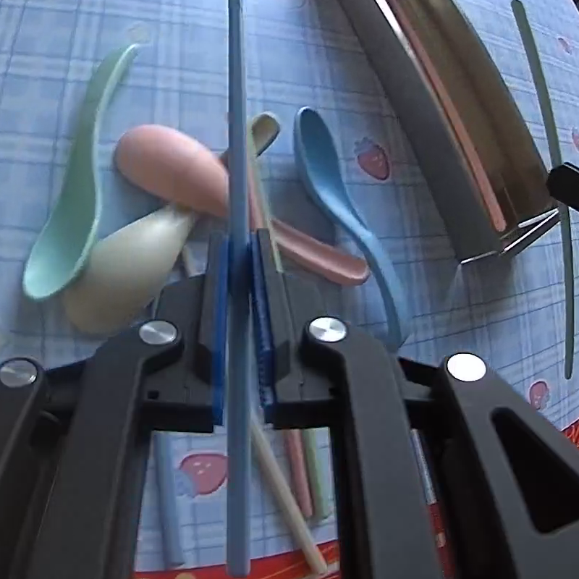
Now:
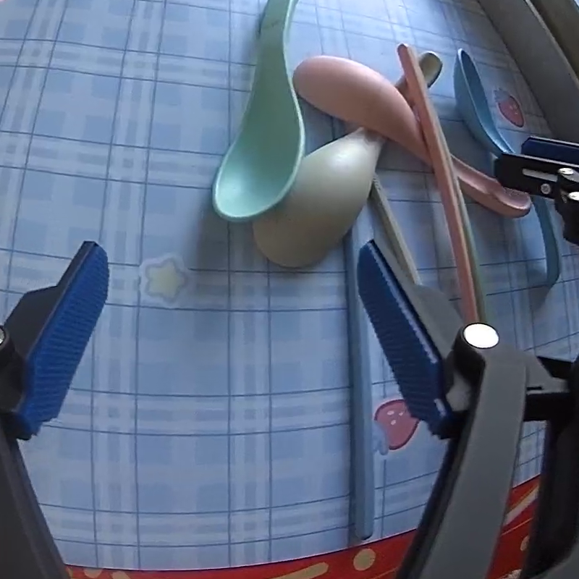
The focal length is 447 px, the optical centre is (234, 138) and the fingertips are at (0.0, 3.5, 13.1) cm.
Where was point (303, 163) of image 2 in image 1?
[99, 245]
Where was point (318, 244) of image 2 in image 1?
[120, 314]
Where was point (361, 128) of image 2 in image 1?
[172, 203]
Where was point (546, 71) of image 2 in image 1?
[419, 116]
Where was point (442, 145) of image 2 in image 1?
[259, 217]
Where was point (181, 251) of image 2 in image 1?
[3, 316]
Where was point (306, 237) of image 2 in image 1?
[106, 309]
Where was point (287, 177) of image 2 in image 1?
[75, 262]
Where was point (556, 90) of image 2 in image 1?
[429, 137]
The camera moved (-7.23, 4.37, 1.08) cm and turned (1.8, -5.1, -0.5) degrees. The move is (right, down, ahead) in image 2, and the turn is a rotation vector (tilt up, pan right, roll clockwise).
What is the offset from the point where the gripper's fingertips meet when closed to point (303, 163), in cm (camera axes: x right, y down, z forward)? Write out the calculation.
Same point in image 1: (99, 245)
Lens distortion: small
Corrected for the turn = (99, 245) rotated by (-1.8, 5.1, 0.5) degrees = (140, 256)
Disparity in x = 140 - 303 = -163 px
Pixels from centre = 140 - 234 = -94 px
Depth = (focal length * move right - pixels from centre * move ahead) / disparity = (447 * (-7.23) - (-94) * 1.08) / (-163) = (-3231.81 - (-101.52)) / (-163) = -3130.29 / (-163) = 19.2 cm
Right of the camera = (x - centre x) * depth / focal length = (303 - 234) * 19.2 / 447 = 3.0 cm
Down from the camera = (y - centre y) * depth / focal length = (163 - 138) * 19.2 / 447 = 1.1 cm
Offset = (right, down, depth) - fingertips = (3.0, 1.1, 19.2) - (0.0, 3.5, 13.1) = (3.0, -2.4, 6.1) cm
If I closed now, would that point be between the fingertips? no
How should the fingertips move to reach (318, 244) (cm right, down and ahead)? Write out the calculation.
Same point in image 1: (120, 314)
Lens distortion: too large to triangulate
Depth by eye ≈ 17.9 cm
Right of the camera ≈ 3.5 cm
Down from the camera ≈ 4.4 cm
Offset = (right, down, depth) - fingertips = (3.5, 4.4, 17.9) - (0.0, 3.5, 13.1) = (3.5, 0.9, 4.8) cm
If I closed now, would that point be between the fingertips? no
